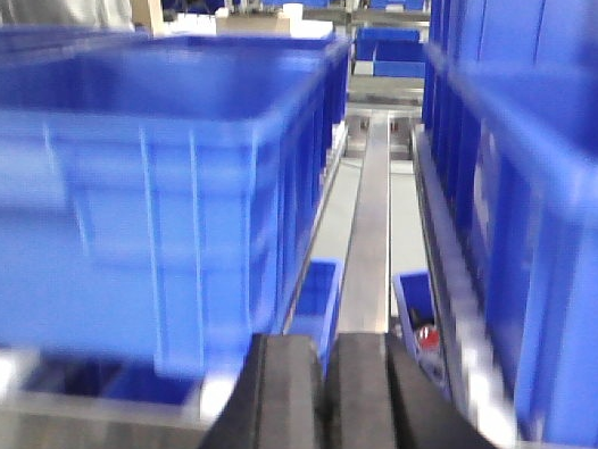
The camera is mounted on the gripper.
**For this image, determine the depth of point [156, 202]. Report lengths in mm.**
Maybe 319 mm.

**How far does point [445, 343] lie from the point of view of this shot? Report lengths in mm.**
I'd estimate 457 mm.

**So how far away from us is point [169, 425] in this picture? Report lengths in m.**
0.300 m, roughly.

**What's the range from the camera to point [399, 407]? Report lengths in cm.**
Somewhere near 9.1 cm.

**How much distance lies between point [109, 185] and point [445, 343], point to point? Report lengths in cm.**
My estimate is 29.0 cm.

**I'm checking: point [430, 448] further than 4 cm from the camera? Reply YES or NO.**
YES

